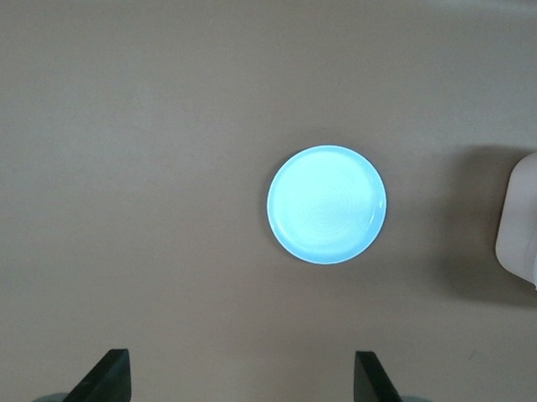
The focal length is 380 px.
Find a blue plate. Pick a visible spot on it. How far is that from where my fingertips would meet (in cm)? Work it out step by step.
Where the fingertips would meet: at (241, 372), depth ≈ 16.4 cm
Blue plate: at (327, 201), depth ≈ 60.7 cm
Forward = object depth - fingertip depth = 60.7 - 16.4 = 44.3 cm
Right of the fingertips ≈ 10.8 cm
Down from the fingertips ≈ -10.4 cm
Straight-line distance = √(forward² + right² + down²) = √(44.3² + 10.8² + (-10.4)²) = 46.8 cm
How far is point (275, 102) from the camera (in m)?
0.587
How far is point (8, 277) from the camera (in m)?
0.621
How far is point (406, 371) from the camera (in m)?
0.654
